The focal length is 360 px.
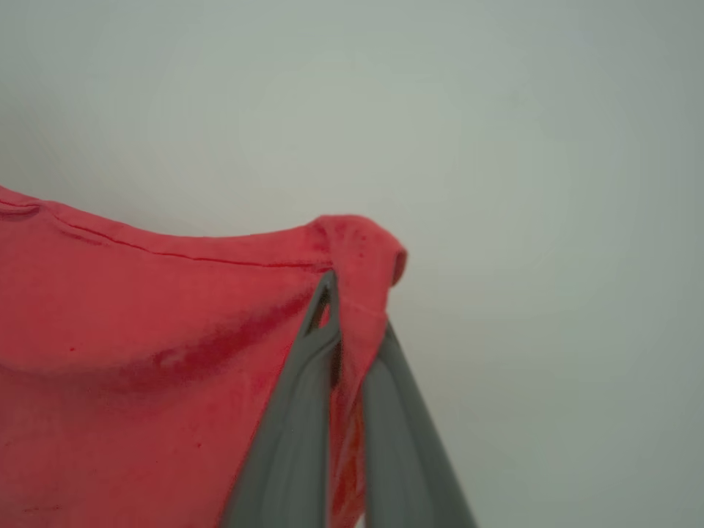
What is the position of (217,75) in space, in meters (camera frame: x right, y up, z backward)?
(-0.124, 0.174, -0.320)

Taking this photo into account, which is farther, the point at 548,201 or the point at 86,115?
the point at 86,115

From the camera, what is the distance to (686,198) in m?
0.23

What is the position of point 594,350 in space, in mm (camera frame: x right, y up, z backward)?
(174, -62, -258)

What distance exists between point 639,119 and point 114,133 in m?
0.46

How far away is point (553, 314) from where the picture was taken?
0.836 ft

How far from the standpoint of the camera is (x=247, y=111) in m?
0.32

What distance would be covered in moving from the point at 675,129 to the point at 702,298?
0.376 ft

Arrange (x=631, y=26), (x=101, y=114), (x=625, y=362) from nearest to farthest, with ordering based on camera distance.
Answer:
(x=631, y=26) < (x=625, y=362) < (x=101, y=114)

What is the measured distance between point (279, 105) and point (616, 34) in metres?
0.25

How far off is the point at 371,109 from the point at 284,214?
12.1 centimetres

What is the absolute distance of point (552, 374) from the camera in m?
0.27

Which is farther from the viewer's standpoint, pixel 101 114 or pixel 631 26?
pixel 101 114

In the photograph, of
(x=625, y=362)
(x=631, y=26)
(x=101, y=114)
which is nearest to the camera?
(x=631, y=26)

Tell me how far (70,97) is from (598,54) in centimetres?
46.8

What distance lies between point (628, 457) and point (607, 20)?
31.5 centimetres

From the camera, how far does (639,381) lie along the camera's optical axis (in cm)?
25.9

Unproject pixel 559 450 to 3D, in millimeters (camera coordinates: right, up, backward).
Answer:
(169, -152, -292)

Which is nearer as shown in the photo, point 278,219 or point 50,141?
point 278,219

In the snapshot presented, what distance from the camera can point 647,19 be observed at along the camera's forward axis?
0.20 metres

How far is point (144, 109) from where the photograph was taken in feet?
1.12

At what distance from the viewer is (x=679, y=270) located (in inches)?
9.08

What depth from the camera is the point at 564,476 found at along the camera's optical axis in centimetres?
29.6
